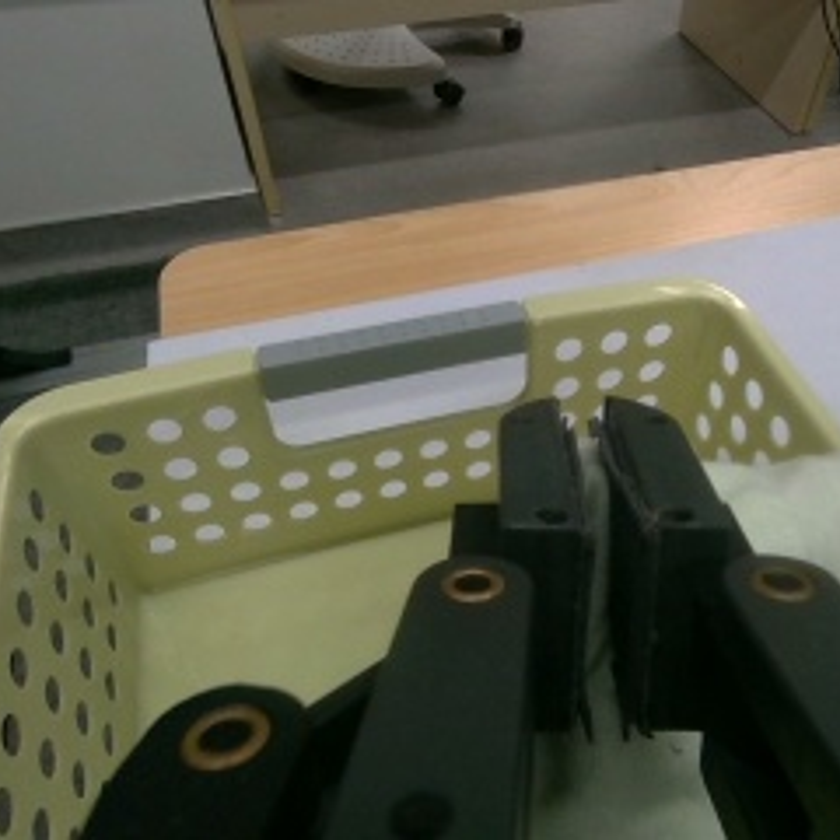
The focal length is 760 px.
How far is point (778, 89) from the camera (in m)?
1.674
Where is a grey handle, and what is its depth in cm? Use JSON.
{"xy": [341, 358], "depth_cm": 21.6}
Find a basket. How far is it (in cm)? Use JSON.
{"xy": [197, 558], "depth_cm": 24.8}
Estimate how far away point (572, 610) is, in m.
0.080
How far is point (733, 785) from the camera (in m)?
0.072
